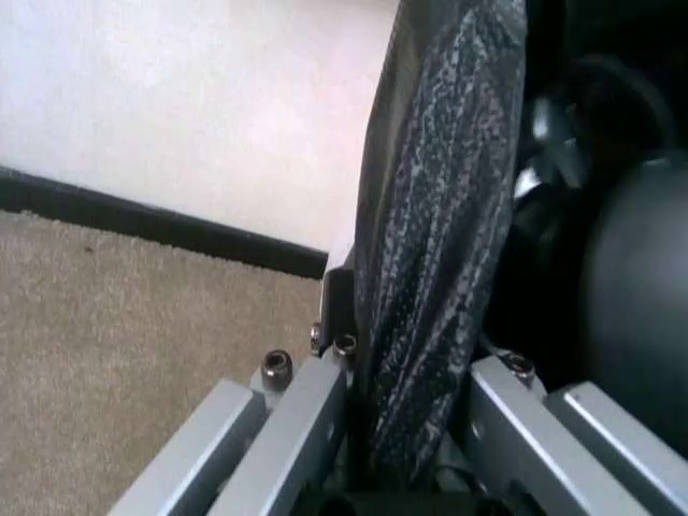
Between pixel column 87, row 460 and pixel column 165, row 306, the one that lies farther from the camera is pixel column 165, row 306.
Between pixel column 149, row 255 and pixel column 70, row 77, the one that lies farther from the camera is pixel column 149, row 255.
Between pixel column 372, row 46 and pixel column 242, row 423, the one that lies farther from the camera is pixel column 372, row 46.
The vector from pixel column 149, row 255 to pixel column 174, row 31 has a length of twenty-five centimetres.
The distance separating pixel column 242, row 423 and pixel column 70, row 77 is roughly forty-three centimetres.
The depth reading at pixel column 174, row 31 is thirty-six centimetres.
